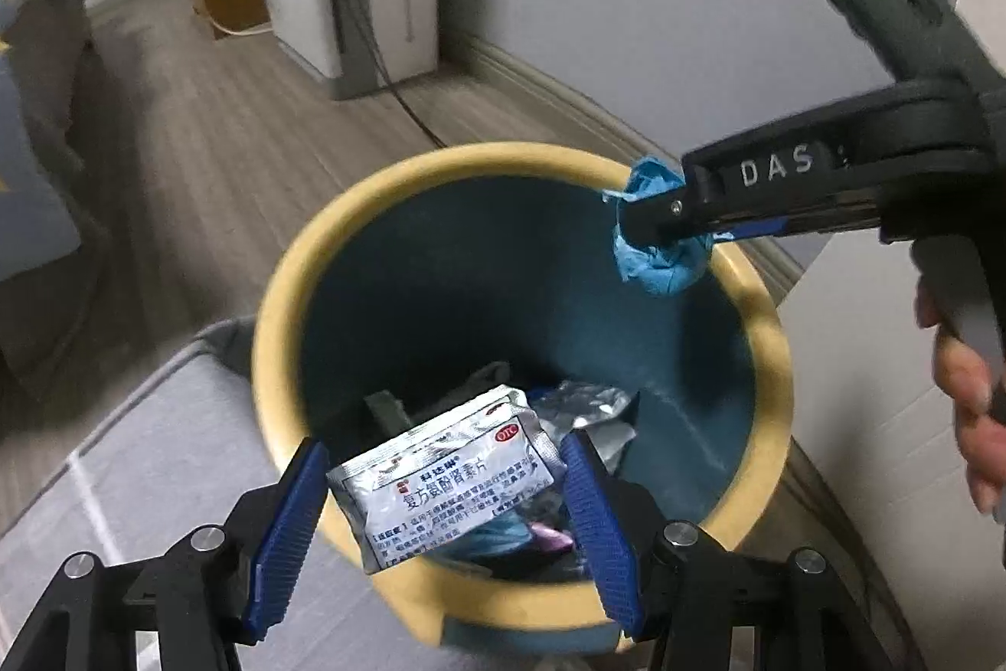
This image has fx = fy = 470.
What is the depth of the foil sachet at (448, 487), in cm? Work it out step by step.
Physical size ≈ 3.1 cm
Edge pixels: (416, 425), (471, 530)
Size in pixels = √((471 - 416)² + (530 - 425)²) = 119 px
Distance from the camera = focal length × physical size / size in pixels = 470 × 3.1 / 119 = 12.2 cm
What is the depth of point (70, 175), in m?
0.544
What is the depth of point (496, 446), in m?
0.116
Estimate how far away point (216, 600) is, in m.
0.060
